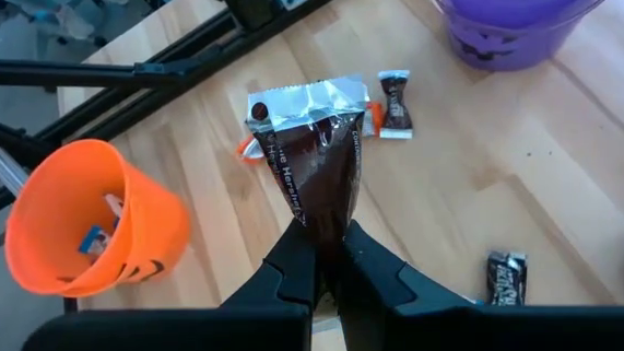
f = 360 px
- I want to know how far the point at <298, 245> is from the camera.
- 8.4 cm
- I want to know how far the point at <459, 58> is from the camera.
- 37.4 cm
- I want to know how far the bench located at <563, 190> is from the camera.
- 30.4 cm
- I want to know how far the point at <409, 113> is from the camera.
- 37.0 cm
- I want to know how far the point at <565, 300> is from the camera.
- 27.8 cm
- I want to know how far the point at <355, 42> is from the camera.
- 42.1 cm
